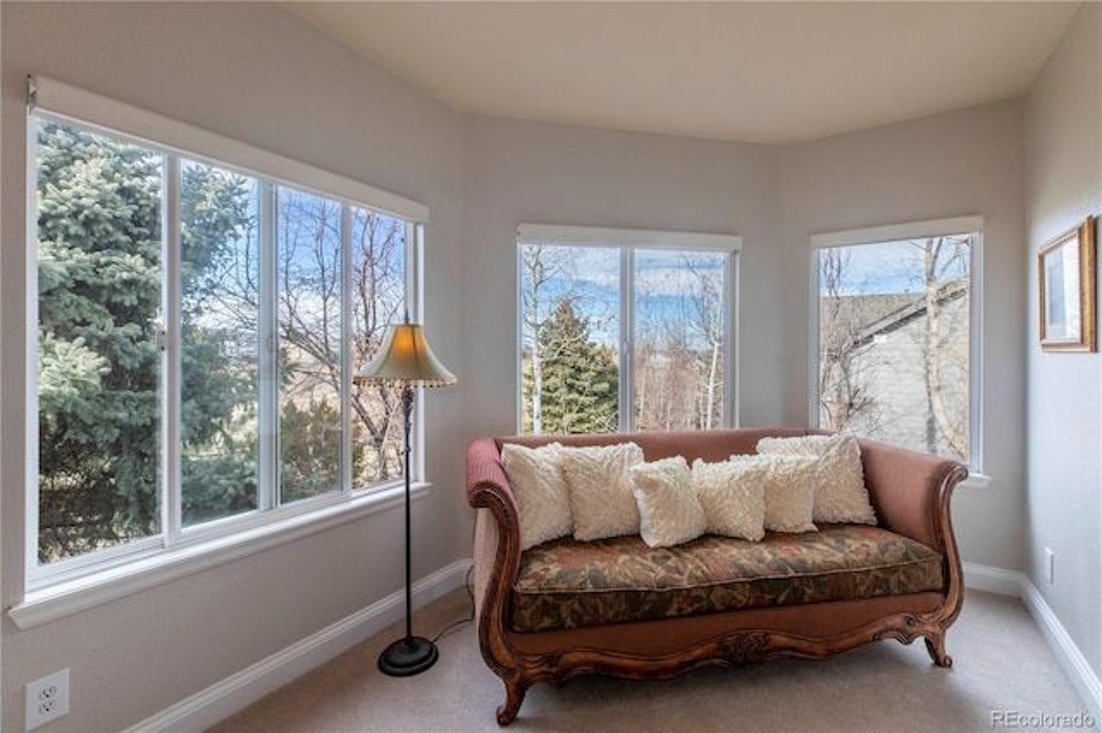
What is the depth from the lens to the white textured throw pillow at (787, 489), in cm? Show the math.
Edge pixels: (788, 455), (788, 533)
Physical size across the line of sight ≈ 35.2 cm
Size in pixels = 533 - 455 = 78 px
Focal length ≈ 500 px
Depth = focal length * physical size / size in pixels = 500 * 35.2 / 78 = 225.6 cm
